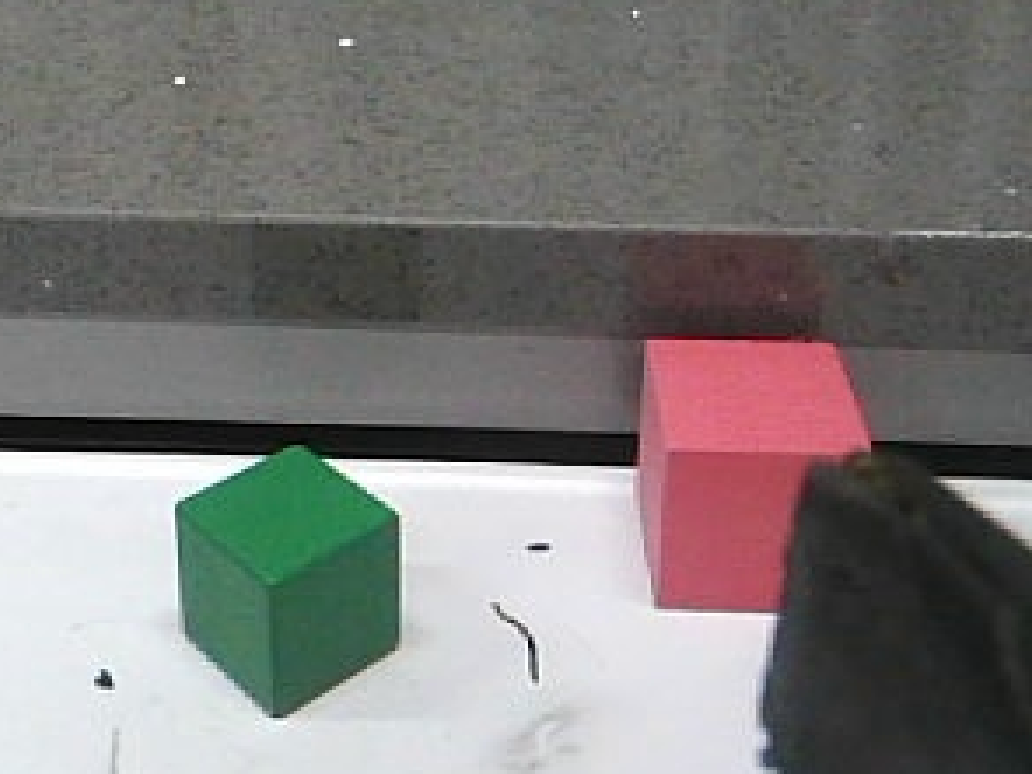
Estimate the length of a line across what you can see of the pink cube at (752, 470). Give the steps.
Physical size: about 8.1 cm
Edges: (752, 341), (752, 607)
Apparent size = 607 - 341 = 266 px
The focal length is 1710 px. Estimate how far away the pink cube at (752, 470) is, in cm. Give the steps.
Distance from the camera = focal length * physical size / apparent size = 1710 * 8.1 / 266 = 52.1 cm
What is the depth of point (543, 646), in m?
0.516
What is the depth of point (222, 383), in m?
0.596
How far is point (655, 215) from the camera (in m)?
0.559
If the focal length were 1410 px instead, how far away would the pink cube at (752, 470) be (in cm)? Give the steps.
Distance from the camera = focal length * physical size / apparent size = 1410 * 8.1 / 266 = 42.9 cm
